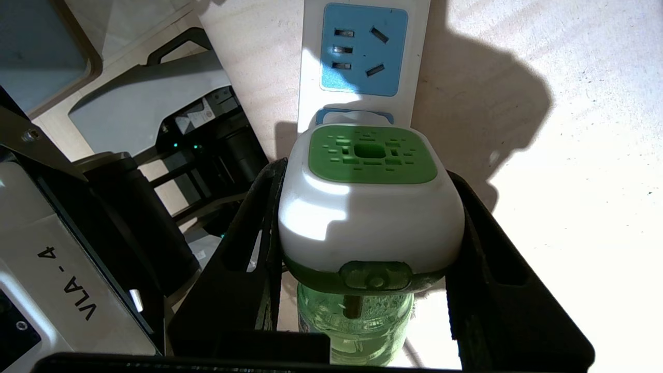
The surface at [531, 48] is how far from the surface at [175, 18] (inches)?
34.7 in
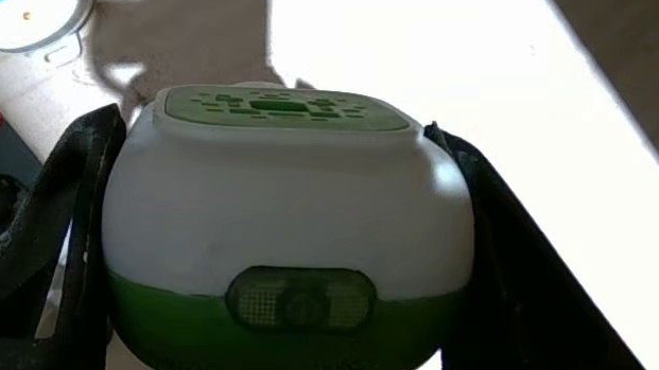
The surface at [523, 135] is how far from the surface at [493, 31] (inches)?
1.9 in
